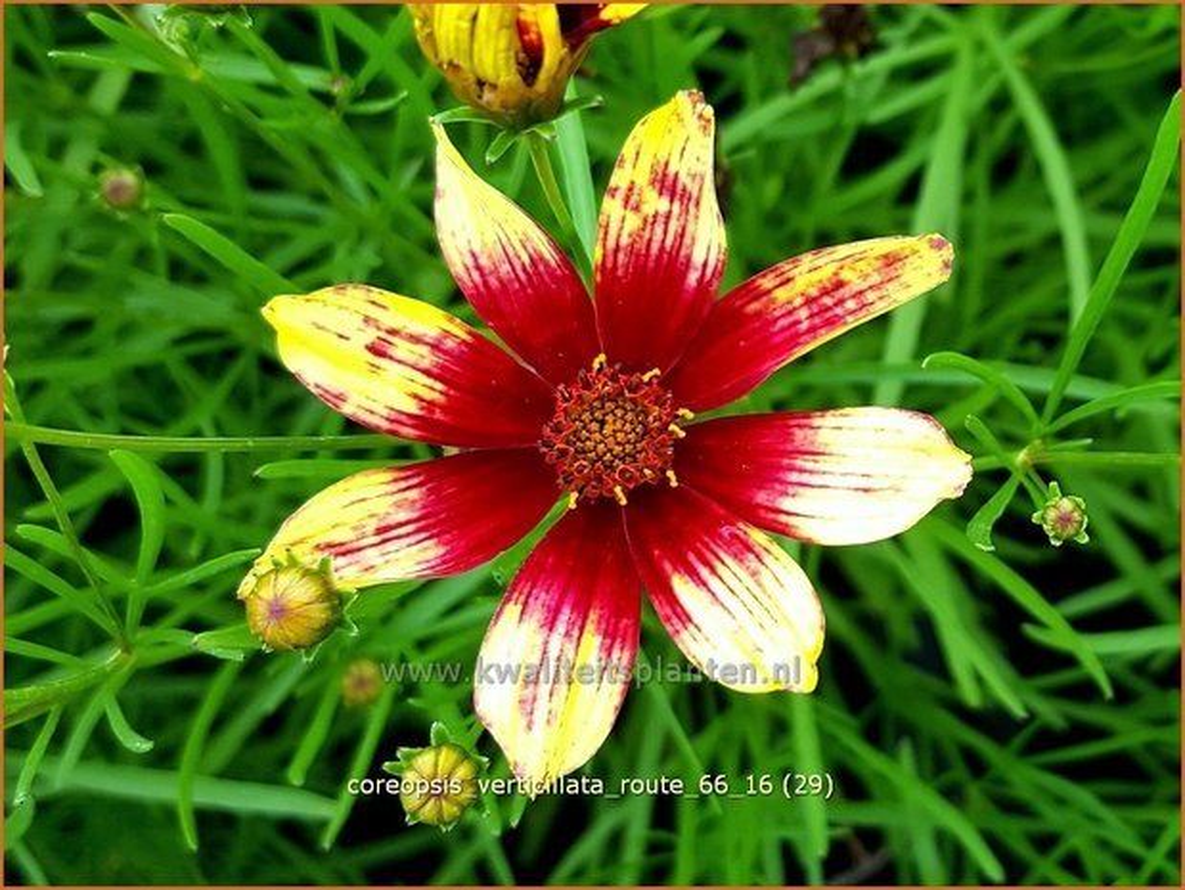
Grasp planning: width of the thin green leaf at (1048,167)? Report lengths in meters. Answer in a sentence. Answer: The true width of the thin green leaf at (1048,167) is 0.002 meters.
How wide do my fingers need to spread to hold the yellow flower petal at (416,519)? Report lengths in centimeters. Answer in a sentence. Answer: The yellow flower petal at (416,519) measures 0.8 centimeters across.
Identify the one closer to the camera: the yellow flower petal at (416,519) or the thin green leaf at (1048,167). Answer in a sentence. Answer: Comparing the yellow flower petal at (416,519) with the thin green leaf at (1048,167), the nearer to the camera is the yellow flower petal.
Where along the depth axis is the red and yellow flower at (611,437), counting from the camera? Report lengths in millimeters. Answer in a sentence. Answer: The camera sees the red and yellow flower at (611,437) at a depth of 154 millimeters.
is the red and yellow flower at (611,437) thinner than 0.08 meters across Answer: yes
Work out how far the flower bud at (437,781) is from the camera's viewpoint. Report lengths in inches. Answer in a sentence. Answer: Measured from the camera, the flower bud at (437,781) is 5.8 inches away.
